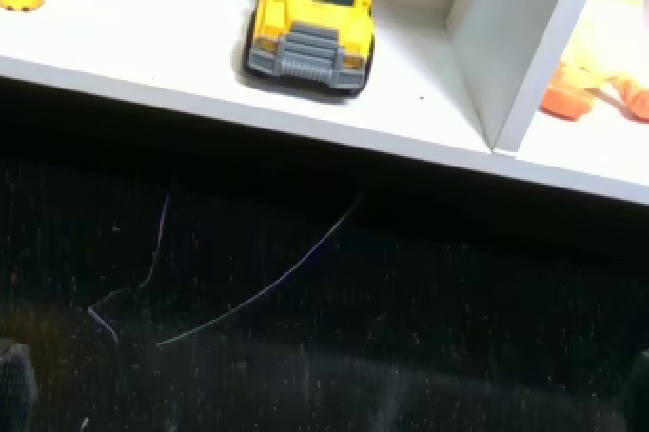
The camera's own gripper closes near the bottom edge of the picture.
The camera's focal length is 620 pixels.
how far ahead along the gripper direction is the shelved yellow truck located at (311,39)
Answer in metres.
Approx. 0.212 metres.
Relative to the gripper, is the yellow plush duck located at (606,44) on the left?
No.
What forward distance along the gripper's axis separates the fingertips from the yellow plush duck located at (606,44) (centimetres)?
About 28.8 centimetres, forward only.
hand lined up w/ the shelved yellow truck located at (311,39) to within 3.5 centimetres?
Yes.
